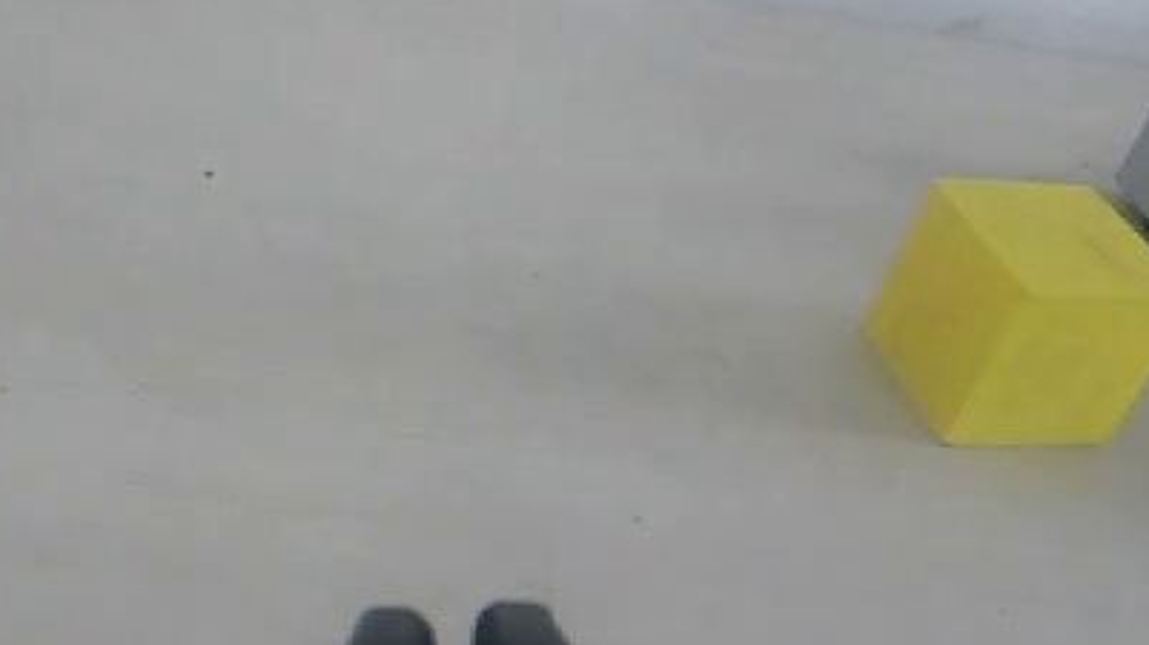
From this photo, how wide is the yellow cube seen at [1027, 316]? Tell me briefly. The physical width of the yellow cube seen at [1027, 316] comes out to 83 mm.
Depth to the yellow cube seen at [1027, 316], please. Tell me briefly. The distance from the camera to the yellow cube seen at [1027, 316] is 412 mm.
